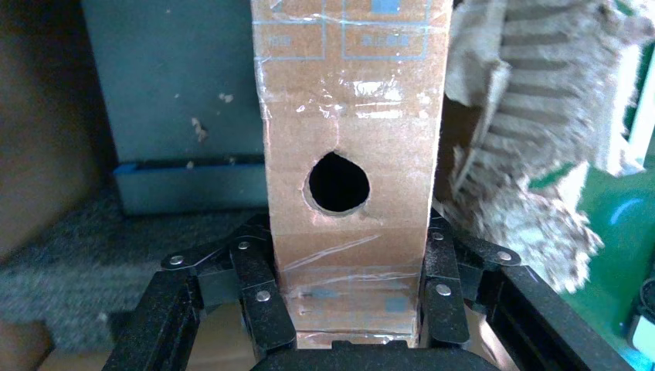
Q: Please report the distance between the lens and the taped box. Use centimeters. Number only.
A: 9.2
